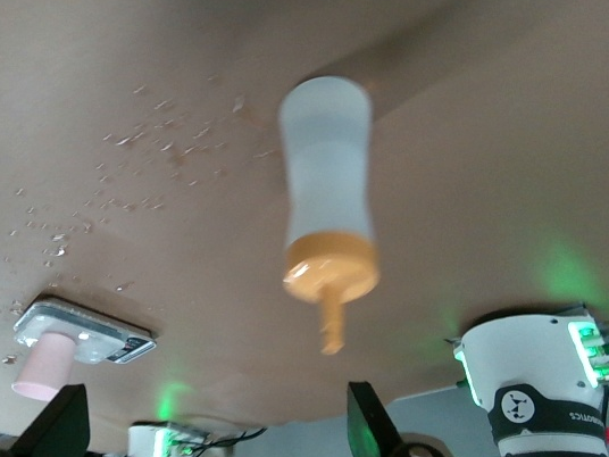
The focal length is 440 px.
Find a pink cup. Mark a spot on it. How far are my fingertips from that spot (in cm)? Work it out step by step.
Where the fingertips would meet: at (219, 388), depth ≈ 16.4 cm
Pink cup: at (44, 374), depth ≈ 62.6 cm
Ahead = object depth − fingertip depth = 62.6 − 16.4 = 46.2 cm
Right of the fingertips ≈ -28.1 cm
Down from the fingertips ≈ 15.1 cm
Total distance = √(ahead² + right² + down²) = √(46.2² + (-28.1)² + 15.1²) = 56.1 cm
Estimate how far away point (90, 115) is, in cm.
37.5
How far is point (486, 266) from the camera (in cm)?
50.7
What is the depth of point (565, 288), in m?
0.531
